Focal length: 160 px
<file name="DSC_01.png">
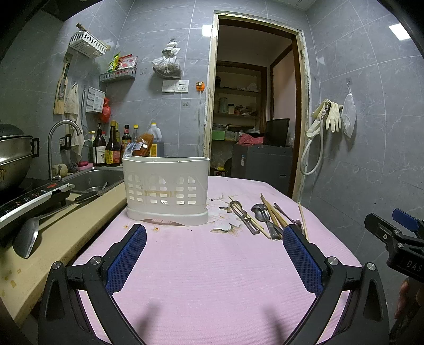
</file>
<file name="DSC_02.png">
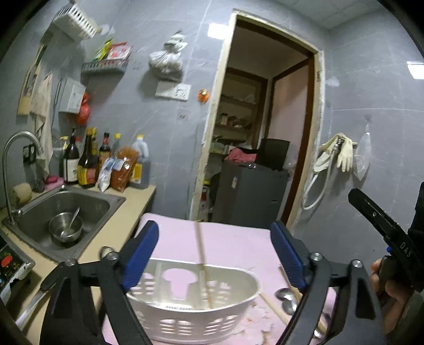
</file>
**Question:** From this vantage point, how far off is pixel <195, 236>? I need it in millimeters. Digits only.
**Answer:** 448

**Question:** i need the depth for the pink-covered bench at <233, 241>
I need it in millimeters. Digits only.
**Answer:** 456

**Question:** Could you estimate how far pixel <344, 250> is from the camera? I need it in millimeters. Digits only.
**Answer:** 648

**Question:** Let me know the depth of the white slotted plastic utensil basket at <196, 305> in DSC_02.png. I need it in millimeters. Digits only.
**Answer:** 200

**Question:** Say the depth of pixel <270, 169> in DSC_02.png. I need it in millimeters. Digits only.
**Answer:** 1426

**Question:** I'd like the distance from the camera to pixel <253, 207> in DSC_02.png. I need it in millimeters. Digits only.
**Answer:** 1359

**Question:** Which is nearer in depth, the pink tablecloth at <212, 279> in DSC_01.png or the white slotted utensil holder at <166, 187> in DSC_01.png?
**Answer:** pink tablecloth

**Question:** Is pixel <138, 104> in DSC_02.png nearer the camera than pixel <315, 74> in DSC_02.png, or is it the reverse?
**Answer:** pixel <138, 104> in DSC_02.png

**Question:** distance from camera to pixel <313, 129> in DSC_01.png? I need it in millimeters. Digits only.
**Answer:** 904

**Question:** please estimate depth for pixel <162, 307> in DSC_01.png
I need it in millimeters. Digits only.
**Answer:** 129

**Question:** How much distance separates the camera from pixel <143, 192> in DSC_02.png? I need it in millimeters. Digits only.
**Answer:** 690

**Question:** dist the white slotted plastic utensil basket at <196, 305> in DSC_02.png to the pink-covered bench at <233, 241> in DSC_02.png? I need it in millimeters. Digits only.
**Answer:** 272

